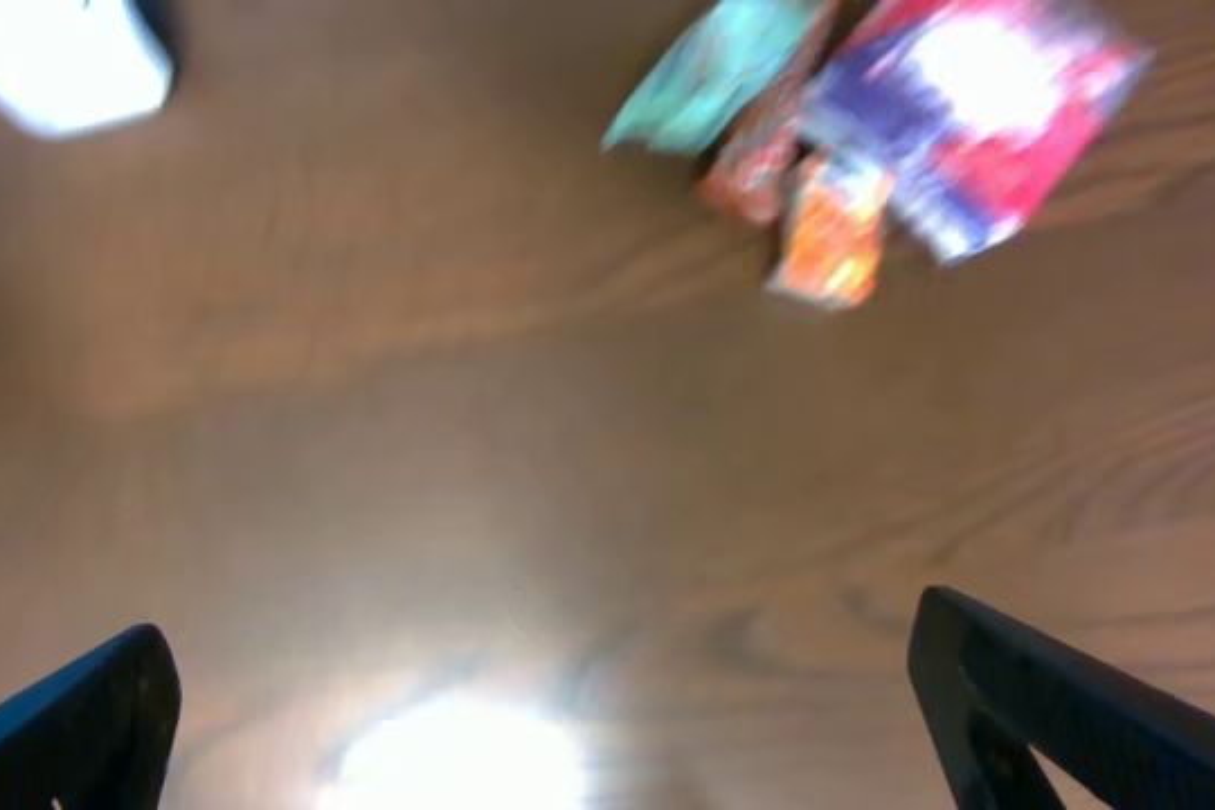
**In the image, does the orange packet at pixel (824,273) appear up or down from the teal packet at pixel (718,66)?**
Down.

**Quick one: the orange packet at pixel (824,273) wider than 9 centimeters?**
No.

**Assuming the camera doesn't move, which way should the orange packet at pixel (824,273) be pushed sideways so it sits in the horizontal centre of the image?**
Left.

